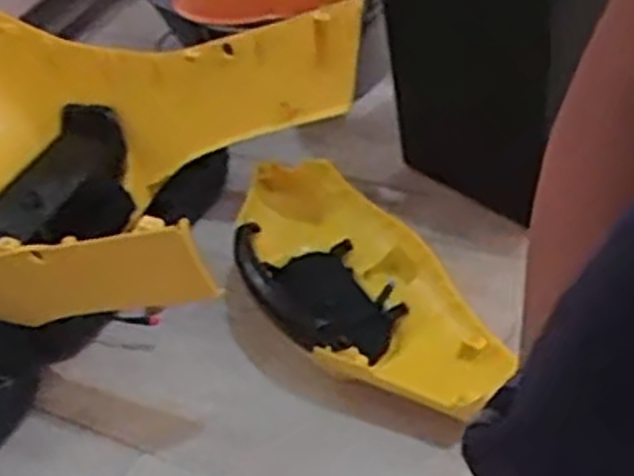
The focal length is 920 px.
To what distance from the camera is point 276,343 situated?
0.877 m

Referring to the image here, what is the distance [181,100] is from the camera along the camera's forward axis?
2.987ft

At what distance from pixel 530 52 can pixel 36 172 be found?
0.505 meters

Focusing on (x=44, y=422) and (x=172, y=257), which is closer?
(x=172, y=257)

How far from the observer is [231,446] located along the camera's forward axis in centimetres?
77.9

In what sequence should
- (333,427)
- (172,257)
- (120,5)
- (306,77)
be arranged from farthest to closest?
(120,5) > (306,77) > (333,427) > (172,257)

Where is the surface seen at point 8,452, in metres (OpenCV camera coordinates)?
(-0.271, 0.189, 0.786)

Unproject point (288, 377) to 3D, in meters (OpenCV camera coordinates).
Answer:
(-0.026, 0.129, 0.840)

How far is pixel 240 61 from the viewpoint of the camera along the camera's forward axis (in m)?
0.898

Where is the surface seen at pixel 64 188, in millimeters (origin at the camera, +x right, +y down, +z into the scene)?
(-262, -51, 951)

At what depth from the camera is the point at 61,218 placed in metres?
0.931

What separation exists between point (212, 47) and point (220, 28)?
0.544ft

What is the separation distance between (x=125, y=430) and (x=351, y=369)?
20.9 centimetres

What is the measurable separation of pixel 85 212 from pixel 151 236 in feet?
1.189

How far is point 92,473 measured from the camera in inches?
30.30

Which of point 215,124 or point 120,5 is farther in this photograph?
point 120,5

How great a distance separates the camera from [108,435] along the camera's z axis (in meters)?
0.791

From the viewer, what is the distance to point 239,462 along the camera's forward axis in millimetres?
765

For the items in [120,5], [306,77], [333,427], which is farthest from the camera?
[120,5]

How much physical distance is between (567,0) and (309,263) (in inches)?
13.09

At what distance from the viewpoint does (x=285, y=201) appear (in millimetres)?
960

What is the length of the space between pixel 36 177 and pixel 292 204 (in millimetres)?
265
